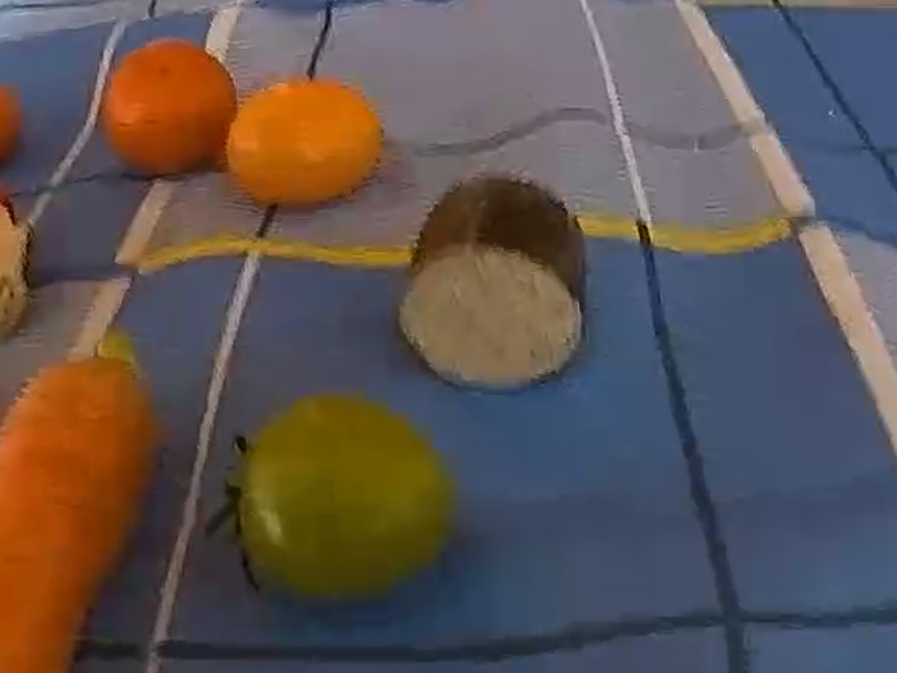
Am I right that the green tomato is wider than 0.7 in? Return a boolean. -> true
